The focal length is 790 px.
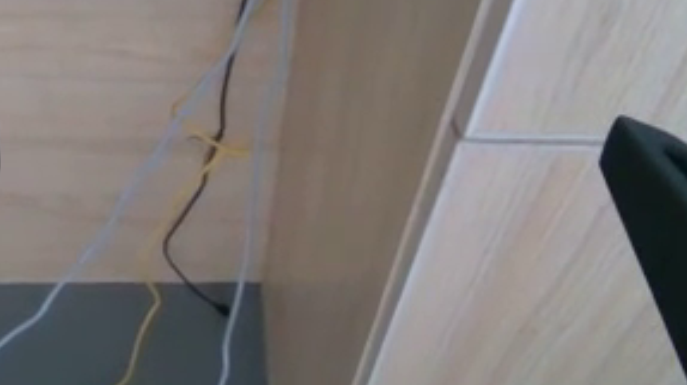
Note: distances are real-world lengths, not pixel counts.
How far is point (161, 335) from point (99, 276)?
0.139 metres

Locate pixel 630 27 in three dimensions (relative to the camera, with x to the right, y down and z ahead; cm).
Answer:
(12.2, -7.1, 35.8)

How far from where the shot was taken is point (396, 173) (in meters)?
0.481

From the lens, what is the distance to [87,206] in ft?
3.611

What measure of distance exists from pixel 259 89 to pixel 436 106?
0.593 meters

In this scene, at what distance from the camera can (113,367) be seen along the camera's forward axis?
1.149 meters

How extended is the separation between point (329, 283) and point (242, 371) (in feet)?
1.765

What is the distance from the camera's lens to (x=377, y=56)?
53.1 cm

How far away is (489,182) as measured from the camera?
0.425 m

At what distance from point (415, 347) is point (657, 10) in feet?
0.910

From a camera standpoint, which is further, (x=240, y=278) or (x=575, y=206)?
(x=240, y=278)

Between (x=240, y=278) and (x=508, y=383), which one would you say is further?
(x=240, y=278)

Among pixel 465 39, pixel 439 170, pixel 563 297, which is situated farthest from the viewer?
pixel 563 297

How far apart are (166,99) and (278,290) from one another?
283mm

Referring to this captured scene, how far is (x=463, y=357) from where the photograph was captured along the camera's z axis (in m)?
0.561

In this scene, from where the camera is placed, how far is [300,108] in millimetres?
847

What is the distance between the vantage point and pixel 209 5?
0.884 m

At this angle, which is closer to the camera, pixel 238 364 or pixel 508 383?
pixel 508 383

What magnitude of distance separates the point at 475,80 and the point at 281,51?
58.5 cm

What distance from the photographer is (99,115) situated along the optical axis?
0.982 m

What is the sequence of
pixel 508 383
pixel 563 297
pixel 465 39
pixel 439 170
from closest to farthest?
pixel 465 39, pixel 439 170, pixel 563 297, pixel 508 383

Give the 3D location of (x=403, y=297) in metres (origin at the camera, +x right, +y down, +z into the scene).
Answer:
(0.036, 0.064, 0.498)

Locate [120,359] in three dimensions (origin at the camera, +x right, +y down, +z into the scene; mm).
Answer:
(-326, 248, 1155)
